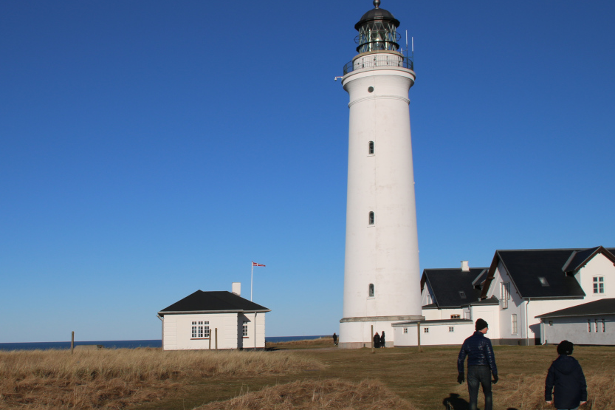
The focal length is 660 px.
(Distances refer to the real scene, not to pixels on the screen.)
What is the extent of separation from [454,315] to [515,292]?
29.6 ft

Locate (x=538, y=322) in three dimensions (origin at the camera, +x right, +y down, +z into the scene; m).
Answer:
(13.84, 7.03, 39.48)

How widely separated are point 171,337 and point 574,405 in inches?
1366

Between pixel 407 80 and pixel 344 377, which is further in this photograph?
pixel 407 80

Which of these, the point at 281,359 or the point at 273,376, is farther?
the point at 281,359

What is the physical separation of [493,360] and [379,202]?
27.9 meters

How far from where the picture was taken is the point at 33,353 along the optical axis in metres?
25.5

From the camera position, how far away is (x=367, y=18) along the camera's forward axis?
42.1 metres

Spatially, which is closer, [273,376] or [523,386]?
[523,386]

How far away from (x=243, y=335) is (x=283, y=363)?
2063 centimetres

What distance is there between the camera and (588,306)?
3741 cm

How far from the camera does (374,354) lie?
3176cm

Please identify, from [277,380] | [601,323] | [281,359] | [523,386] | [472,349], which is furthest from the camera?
[601,323]

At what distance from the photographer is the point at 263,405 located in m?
12.2

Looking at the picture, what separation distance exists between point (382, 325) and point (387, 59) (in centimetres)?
1610

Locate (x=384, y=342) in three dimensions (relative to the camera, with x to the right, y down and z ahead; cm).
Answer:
(447, 799, 3818)

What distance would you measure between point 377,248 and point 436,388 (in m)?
22.5

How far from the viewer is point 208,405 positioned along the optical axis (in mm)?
12626

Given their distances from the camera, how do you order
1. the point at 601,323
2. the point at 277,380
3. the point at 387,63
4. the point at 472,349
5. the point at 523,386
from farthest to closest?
the point at 387,63 → the point at 601,323 → the point at 277,380 → the point at 523,386 → the point at 472,349

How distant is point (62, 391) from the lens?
46.1 feet

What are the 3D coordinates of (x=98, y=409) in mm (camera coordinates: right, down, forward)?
(-4055, 3969, 12618)

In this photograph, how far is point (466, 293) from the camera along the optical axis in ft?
168

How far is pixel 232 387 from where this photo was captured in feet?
55.3
